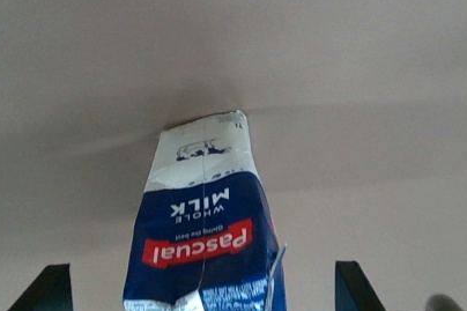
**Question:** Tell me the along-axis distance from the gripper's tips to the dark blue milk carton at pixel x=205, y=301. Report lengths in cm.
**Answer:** 2.6 centimeters

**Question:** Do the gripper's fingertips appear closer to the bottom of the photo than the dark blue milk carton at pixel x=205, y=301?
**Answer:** no

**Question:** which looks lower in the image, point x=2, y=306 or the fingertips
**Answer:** point x=2, y=306

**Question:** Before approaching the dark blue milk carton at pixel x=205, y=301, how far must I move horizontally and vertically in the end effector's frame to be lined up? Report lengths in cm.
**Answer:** left by 0.1 centimeters; down by 2.8 centimeters

